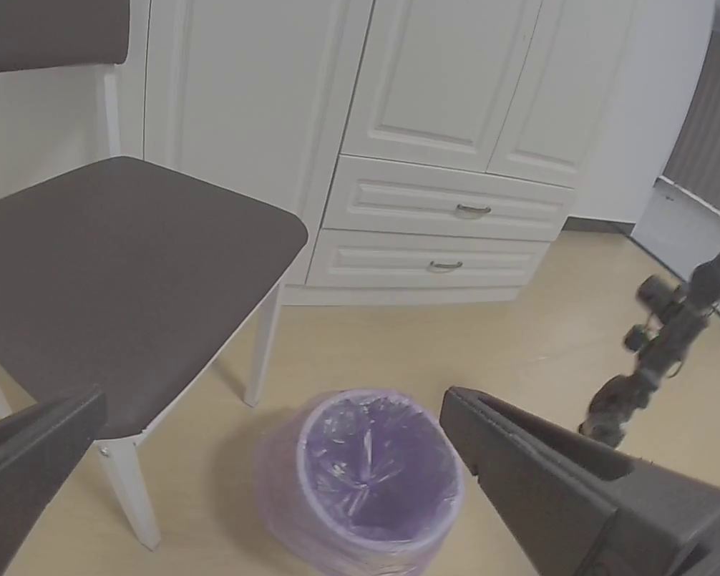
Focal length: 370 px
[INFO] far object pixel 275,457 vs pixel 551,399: pixel 551,399
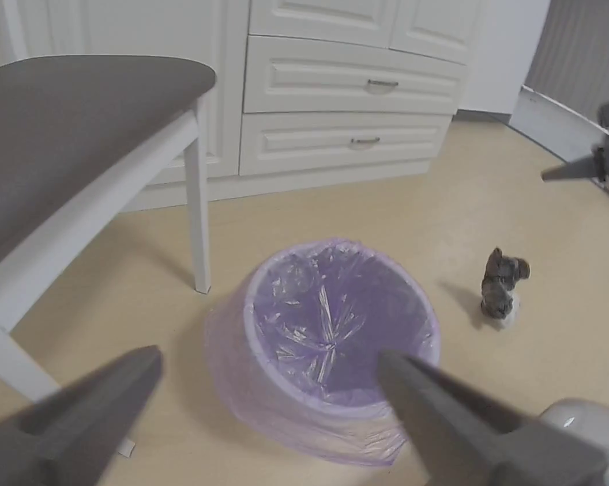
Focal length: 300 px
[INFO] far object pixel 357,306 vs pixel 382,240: pixel 382,240
